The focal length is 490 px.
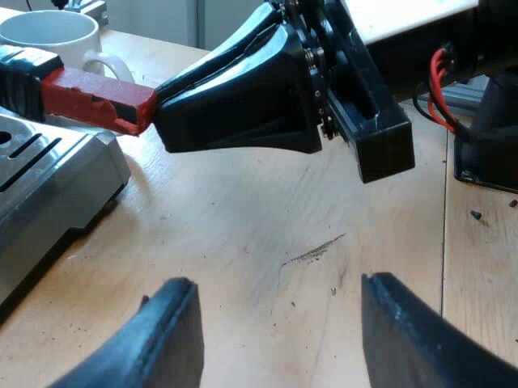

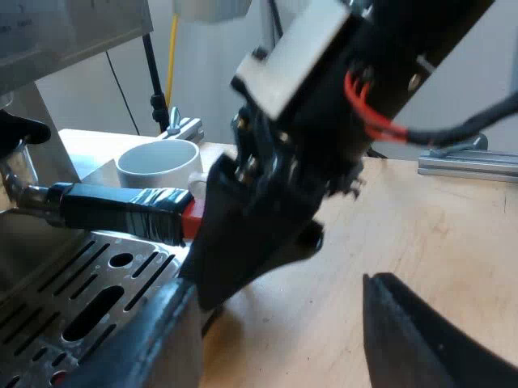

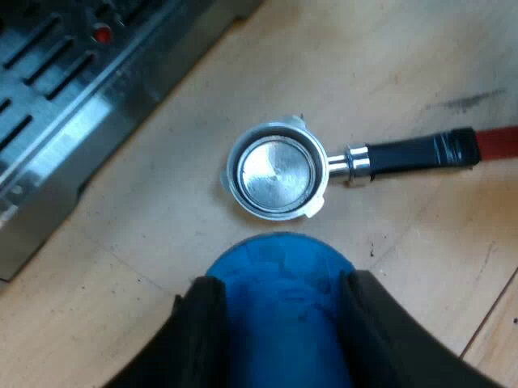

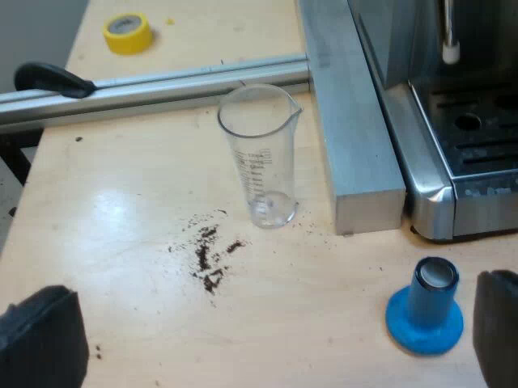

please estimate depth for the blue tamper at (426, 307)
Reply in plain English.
From where the picture was taken, the blue tamper at (426, 307) is about 11.9 inches away.
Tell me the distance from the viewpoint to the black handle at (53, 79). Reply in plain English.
The black handle at (53, 79) is at a depth of 19.7 inches.
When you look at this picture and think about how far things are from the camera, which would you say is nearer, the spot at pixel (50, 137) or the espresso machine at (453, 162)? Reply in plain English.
Weighing the spot at pixel (50, 137) against the espresso machine at (453, 162) for camera distance, the nearer is the espresso machine at (453, 162).
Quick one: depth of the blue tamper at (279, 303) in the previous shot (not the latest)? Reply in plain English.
The blue tamper at (279, 303) in the previous shot (not the latest) is at a depth of 4.3 inches.
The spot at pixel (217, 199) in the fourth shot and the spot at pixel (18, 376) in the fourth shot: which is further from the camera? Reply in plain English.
Of the spot at pixel (217, 199) in the fourth shot and the spot at pixel (18, 376) in the fourth shot, the more remote from the camera is the spot at pixel (217, 199) in the fourth shot.
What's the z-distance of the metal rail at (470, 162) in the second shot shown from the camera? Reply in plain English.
The distance between the lens and the metal rail at (470, 162) in the second shot shown is 22.2 inches.
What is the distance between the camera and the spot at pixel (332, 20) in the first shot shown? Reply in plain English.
The spot at pixel (332, 20) in the first shot shown lies at roughly 7.6 inches from the camera.
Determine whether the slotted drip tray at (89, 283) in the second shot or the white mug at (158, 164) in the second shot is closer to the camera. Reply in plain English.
Of the slotted drip tray at (89, 283) in the second shot and the white mug at (158, 164) in the second shot, nearest the camera position is the slotted drip tray.
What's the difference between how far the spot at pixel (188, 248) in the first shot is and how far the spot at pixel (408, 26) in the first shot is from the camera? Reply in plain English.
How much farther the spot at pixel (188, 248) in the first shot is than the spot at pixel (408, 26) in the first shot from the camera: 6.3 inches.
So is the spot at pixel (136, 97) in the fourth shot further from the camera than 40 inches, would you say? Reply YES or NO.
NO
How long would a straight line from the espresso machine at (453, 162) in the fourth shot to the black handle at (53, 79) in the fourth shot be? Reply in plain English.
In the real scene, the espresso machine at (453, 162) in the fourth shot and the black handle at (53, 79) in the fourth shot are separated by 15.4 inches, point to point.
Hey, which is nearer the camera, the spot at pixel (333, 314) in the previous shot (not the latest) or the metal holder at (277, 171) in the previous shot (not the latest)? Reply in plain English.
In the comparison between the spot at pixel (333, 314) in the previous shot (not the latest) and the metal holder at (277, 171) in the previous shot (not the latest), the closer to the camera is the spot at pixel (333, 314) in the previous shot (not the latest).
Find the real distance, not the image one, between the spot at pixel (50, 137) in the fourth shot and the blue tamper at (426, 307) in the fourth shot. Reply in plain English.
From the spot at pixel (50, 137) in the fourth shot to the blue tamper at (426, 307) in the fourth shot it is 16.0 inches.
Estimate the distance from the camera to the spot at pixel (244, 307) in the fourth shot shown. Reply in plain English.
By my estimate, the spot at pixel (244, 307) in the fourth shot shown is 14.4 inches from the camera.
